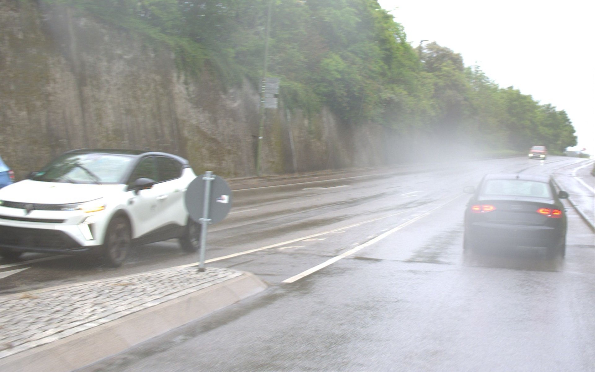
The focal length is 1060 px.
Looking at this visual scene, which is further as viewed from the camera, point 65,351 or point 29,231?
point 29,231

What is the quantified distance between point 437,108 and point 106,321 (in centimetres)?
5845

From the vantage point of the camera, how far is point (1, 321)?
334 inches

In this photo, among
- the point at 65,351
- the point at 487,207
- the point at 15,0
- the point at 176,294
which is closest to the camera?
the point at 65,351

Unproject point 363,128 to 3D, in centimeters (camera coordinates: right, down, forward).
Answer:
(358, -278, 5577)

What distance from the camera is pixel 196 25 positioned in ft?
119

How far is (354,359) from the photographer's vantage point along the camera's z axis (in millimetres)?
8515

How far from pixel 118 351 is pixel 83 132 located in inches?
788

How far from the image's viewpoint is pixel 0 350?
24.4ft

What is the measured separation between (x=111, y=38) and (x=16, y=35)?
16.1 ft

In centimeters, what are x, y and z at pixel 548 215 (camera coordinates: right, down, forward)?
(413, 54, 1734)

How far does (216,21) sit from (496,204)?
924 inches

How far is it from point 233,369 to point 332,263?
7.71m

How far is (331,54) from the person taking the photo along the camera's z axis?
164 feet

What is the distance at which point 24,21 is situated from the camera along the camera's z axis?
83.8 ft

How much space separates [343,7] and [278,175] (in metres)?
13.6

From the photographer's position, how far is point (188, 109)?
34298 mm

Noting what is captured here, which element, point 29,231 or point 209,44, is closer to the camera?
point 29,231

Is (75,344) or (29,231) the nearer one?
(75,344)

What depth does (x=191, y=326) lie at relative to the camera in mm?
9528

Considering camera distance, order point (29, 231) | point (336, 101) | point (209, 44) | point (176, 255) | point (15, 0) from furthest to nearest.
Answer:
1. point (336, 101)
2. point (209, 44)
3. point (15, 0)
4. point (176, 255)
5. point (29, 231)

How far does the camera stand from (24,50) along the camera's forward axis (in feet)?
83.1

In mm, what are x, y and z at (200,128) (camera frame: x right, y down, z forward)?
(-3131, -1756, 34978)
